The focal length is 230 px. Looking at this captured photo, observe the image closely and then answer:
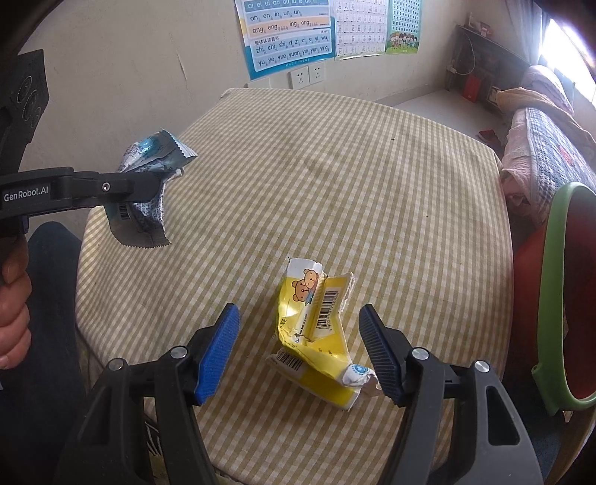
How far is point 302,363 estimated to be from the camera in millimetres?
125

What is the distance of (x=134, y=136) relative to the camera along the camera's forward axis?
17.98 inches

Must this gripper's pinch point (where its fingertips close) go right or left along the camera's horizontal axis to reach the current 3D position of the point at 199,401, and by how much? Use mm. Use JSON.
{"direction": "left", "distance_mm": 33}

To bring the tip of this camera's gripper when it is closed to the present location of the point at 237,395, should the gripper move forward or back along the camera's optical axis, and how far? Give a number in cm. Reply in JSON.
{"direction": "forward", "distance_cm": 2.3}

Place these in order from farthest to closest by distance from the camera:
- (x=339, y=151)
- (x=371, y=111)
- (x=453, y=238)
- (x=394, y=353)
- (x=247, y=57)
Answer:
(x=247, y=57), (x=371, y=111), (x=339, y=151), (x=453, y=238), (x=394, y=353)

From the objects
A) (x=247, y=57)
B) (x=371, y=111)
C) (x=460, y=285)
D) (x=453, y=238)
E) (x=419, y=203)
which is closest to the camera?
(x=460, y=285)

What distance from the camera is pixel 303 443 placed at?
0.428 feet

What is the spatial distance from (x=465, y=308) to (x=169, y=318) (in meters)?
0.277

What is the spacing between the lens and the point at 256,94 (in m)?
0.386

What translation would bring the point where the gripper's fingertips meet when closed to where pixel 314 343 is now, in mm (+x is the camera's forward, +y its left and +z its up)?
(12, -10, -23)

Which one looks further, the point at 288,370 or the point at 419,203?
the point at 419,203

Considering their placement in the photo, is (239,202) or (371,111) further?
(371,111)

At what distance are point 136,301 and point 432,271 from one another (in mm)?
300

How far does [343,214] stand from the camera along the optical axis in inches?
8.84

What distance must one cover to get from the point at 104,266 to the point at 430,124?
1.785 feet

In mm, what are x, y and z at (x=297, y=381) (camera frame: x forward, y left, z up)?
(124, 0, -79)

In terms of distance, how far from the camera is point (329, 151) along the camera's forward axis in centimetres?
27.4

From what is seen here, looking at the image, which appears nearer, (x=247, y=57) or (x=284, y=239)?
(x=284, y=239)

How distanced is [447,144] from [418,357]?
35.2 centimetres

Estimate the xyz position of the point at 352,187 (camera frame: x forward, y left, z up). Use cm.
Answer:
(24.1, -6.0, 7.1)

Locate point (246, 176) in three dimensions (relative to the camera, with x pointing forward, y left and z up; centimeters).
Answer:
(26.3, 6.3, 9.1)

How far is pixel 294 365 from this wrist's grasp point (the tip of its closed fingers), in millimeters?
33

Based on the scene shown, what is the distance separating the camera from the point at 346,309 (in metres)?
0.181

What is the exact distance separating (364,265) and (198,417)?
199mm

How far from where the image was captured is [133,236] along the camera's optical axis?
131 mm

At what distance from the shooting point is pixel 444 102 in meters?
1.229

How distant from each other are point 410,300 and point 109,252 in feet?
1.170
